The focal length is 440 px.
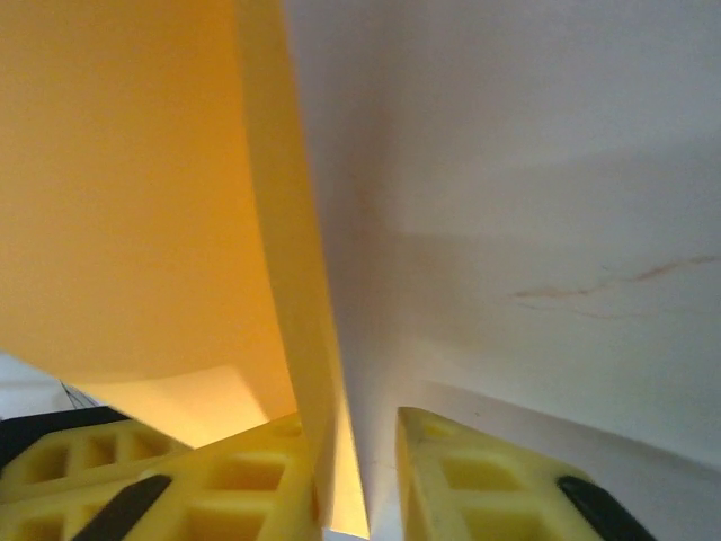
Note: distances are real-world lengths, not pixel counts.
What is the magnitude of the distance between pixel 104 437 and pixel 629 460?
13.1 cm

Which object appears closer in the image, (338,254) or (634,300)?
(634,300)

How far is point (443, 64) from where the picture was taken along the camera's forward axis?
78 millimetres

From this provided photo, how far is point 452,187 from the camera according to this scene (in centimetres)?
8.8

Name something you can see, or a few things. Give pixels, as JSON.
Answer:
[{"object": "paper", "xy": [287, 283]}]

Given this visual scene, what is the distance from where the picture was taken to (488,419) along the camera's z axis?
10.8 cm

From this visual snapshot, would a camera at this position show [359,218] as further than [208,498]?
Yes

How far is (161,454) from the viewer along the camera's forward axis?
5.06 inches

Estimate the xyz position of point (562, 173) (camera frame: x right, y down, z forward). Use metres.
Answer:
(0.034, -0.016, 0.073)

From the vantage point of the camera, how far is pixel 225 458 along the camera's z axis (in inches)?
2.76

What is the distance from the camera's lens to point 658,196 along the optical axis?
0.065 meters

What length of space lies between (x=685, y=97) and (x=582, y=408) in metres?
0.060

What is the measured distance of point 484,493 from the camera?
0.198 feet

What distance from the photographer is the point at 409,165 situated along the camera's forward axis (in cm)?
9.2

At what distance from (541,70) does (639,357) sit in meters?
0.052

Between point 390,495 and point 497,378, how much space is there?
0.256ft

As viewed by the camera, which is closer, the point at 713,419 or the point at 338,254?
the point at 713,419

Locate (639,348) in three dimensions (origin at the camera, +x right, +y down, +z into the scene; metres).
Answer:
(0.049, 0.014, 0.077)
